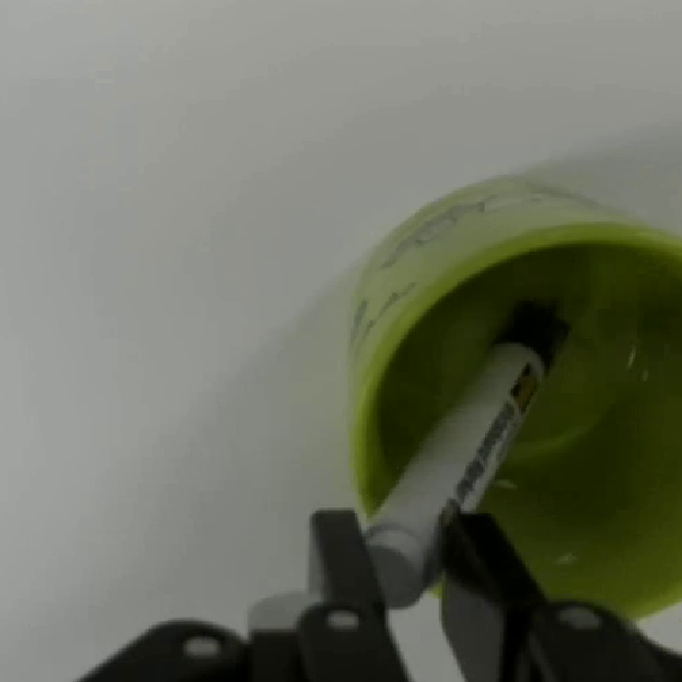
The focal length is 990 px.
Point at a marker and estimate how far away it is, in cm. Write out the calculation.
Position in the image: (445, 480)
Edge pixels: (429, 435), (495, 473)
Apparent span = √((495 − 429)² + (473 − 435)²) = 76 px
Real span ≈ 1.5 cm
Depth = focal length × real span / apparent span = 990 × 1.5 / 76 = 19.5 cm
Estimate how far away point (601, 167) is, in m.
0.27
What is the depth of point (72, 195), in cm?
28.8
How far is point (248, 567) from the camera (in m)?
0.33
